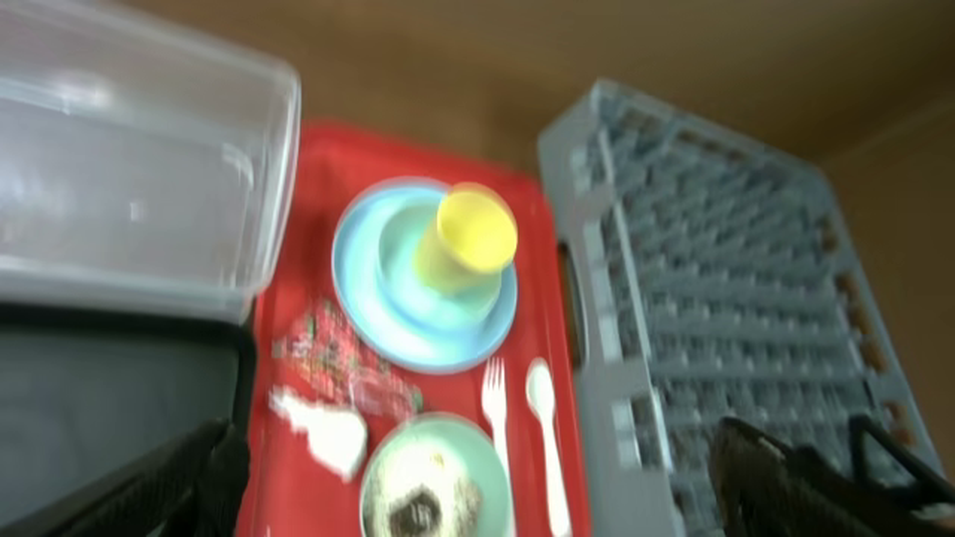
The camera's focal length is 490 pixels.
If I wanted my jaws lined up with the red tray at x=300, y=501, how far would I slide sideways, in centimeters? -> 12.8 to the left
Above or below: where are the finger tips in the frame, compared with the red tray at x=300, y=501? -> above
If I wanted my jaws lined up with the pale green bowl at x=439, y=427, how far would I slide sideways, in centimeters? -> 3.1 to the left
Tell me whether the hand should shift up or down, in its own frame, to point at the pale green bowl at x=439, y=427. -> down
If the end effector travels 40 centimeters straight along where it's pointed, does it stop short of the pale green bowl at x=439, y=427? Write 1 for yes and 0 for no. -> 0
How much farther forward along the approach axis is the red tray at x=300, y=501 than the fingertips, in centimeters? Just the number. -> 16.6
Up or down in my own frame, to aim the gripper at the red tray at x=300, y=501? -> down
